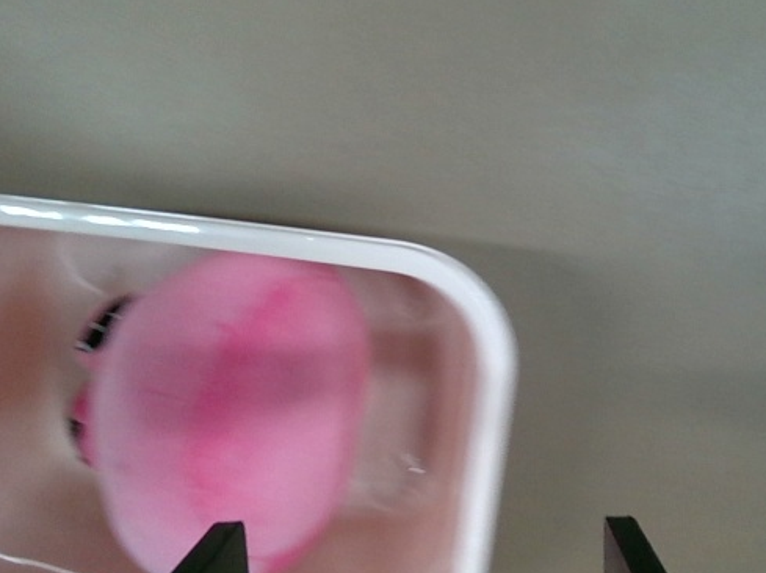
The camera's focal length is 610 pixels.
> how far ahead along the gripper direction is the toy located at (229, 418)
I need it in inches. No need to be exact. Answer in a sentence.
Along the tool axis, the toy located at (229, 418) sits beyond the tool tip by 5 inches.
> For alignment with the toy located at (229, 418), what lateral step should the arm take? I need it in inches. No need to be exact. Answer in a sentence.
The lateral shift required before the jaws line up with the toy located at (229, 418) is 4 inches left.
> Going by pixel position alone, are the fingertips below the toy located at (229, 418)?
Yes.
